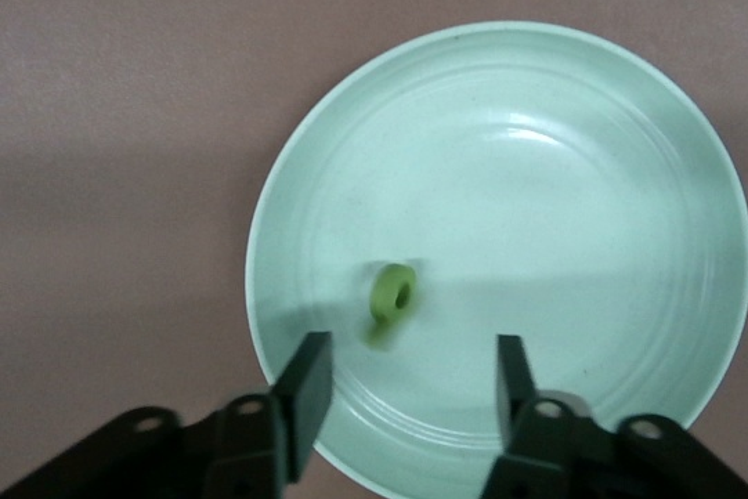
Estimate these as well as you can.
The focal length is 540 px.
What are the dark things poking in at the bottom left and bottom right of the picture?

They look like the two fingers of a gripper.

What horizontal-and-vertical displacement aligns the gripper with the plate @ [609, 250]? (in millimetres) Use a full sentence.

To center the plate @ [609, 250] on the tool axis, the gripper moves 79 mm right and 24 mm up.

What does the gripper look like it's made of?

It seems to be made of black plastic or painted metal, with what look like screws in it.

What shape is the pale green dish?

It is round.

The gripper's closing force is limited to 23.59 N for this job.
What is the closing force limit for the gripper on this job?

The closing force limit is 23.59 N.

What's the approach distance from the fingertips to the plate @ [609, 250]? (in millimetres) Use a full sentence.

Along the tool axis, the plate @ [609, 250] sits beyond the tool tip by 66 mm.

